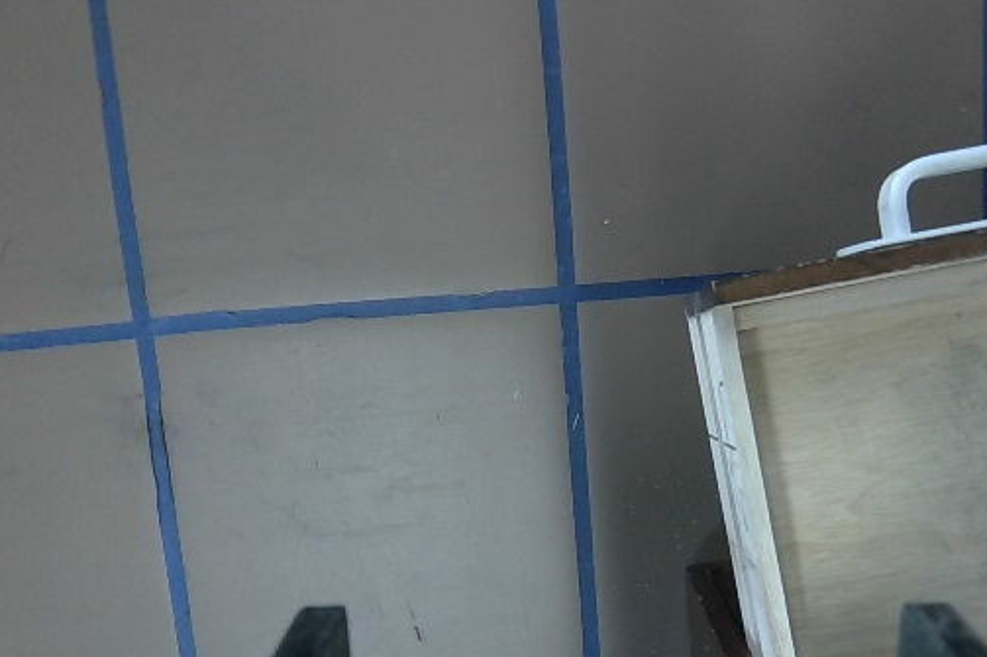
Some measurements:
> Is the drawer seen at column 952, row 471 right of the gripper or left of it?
right
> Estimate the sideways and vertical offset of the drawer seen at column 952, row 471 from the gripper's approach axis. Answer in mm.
right by 159 mm, down by 48 mm
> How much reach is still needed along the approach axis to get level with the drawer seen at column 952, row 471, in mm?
approx. 249 mm
